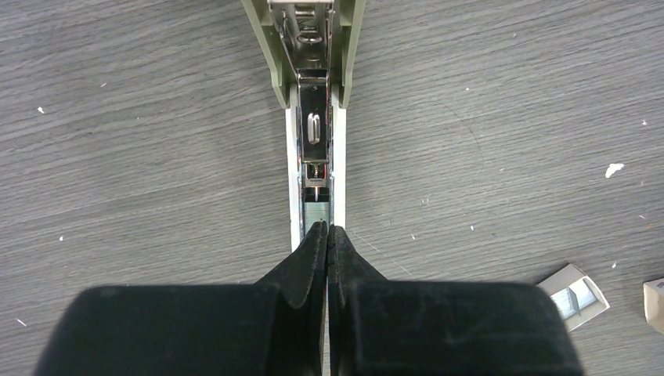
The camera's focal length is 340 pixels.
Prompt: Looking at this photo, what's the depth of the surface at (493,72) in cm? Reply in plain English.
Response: The distance from the camera to the surface at (493,72) comes out to 17 centimetres.

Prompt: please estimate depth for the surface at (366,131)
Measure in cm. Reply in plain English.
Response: The surface at (366,131) has a depth from the camera of 18 centimetres.

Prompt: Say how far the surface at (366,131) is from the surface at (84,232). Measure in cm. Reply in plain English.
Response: The straight-line distance between the surface at (366,131) and the surface at (84,232) is 17 centimetres.

